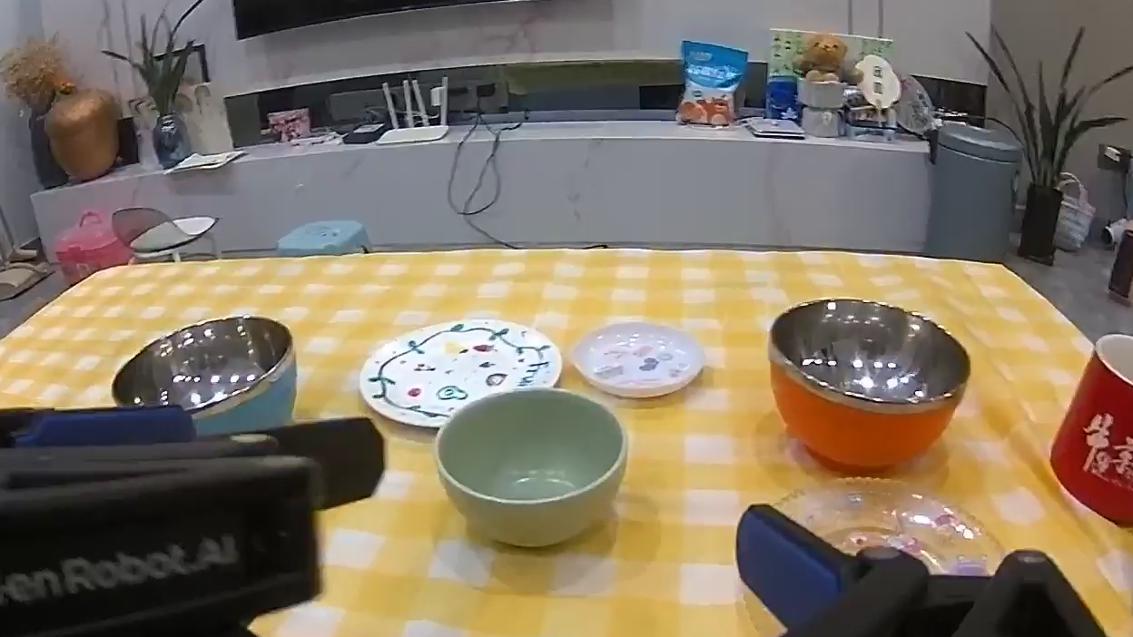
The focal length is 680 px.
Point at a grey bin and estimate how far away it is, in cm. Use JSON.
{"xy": [976, 163], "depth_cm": 141.3}
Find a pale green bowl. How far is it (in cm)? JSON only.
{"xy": [532, 466], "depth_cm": 39.3}
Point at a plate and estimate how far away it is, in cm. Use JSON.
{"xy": [421, 377], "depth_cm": 51.2}
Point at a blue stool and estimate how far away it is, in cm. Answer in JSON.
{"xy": [336, 237], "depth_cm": 170.4}
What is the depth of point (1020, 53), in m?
1.59
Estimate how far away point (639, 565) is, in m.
0.34
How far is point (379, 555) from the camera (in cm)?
35.5
